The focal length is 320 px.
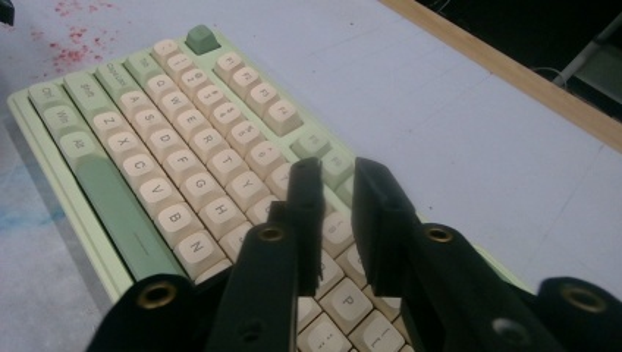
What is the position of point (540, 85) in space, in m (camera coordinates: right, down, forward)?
(0.268, -0.105, 0.368)

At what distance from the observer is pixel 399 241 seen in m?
0.078

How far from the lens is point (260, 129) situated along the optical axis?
0.635ft

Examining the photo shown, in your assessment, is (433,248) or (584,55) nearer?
(433,248)

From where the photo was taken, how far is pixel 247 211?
6.34 inches

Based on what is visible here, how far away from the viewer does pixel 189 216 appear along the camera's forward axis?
0.152 metres

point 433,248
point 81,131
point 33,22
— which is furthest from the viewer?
point 33,22

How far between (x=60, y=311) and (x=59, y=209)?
0.058 meters

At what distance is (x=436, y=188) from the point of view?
0.747 ft

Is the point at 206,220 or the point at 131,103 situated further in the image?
the point at 131,103

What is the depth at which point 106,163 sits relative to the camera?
0.539ft

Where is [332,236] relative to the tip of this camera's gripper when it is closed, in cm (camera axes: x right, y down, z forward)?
(0.2, 2.3, 4.1)

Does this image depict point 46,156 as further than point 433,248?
Yes

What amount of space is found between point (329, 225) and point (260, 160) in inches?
2.03

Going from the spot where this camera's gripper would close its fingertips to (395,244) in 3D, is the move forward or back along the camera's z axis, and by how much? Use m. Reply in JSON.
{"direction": "back", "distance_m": 0.035}

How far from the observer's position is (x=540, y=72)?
1.369 metres

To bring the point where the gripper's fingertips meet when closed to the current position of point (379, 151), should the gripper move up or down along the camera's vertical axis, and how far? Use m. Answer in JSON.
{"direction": "up", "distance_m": 0.025}

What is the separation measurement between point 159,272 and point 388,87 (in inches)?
9.40

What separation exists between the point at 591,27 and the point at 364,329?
5.224 feet

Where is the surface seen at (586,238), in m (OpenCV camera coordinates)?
(0.194, 0.044, 0.223)

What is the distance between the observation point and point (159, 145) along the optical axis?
0.173 metres

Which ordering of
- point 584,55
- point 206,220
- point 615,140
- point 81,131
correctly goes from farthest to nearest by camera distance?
point 584,55 → point 615,140 → point 81,131 → point 206,220

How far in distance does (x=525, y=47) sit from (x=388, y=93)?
1477mm

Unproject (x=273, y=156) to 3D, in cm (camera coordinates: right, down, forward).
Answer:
(-2.0, -1.1, 17.5)

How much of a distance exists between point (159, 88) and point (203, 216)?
9.4 cm

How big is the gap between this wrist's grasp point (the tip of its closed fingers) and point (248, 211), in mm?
64

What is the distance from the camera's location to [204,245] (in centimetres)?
14.5
